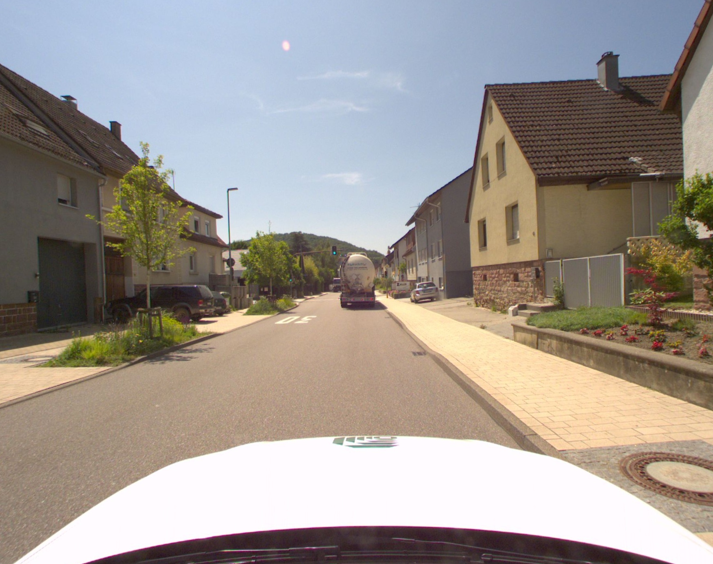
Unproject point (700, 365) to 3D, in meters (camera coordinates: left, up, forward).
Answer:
(-3.61, -0.86, 4.09)

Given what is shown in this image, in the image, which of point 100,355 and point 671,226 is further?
point 100,355

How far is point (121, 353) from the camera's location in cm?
909

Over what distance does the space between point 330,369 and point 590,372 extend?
4.25 m

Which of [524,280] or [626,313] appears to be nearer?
[626,313]

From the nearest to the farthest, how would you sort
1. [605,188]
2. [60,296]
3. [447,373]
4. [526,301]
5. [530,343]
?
1. [447,373]
2. [530,343]
3. [605,188]
4. [526,301]
5. [60,296]

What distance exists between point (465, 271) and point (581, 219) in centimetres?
1503

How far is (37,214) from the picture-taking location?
48.5 ft

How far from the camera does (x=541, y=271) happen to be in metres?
12.9

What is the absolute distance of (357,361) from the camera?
27.2 feet

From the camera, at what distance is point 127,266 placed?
20.9m

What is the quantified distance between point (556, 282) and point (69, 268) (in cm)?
1910

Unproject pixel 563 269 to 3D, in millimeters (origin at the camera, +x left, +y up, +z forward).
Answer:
(-6233, 354, 11801)

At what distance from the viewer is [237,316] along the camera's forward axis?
886 inches

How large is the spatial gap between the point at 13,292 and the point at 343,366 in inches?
511

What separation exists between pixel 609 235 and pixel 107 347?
48.9ft

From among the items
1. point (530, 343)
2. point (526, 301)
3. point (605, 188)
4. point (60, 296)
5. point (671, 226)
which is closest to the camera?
point (671, 226)

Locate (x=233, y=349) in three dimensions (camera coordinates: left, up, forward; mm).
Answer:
(3241, -1772, 10450)

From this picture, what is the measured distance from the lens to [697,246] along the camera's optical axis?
5.30m

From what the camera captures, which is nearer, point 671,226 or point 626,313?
point 671,226

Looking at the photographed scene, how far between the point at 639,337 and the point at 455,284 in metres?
22.3

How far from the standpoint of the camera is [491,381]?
18.5ft

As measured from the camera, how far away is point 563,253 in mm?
12983
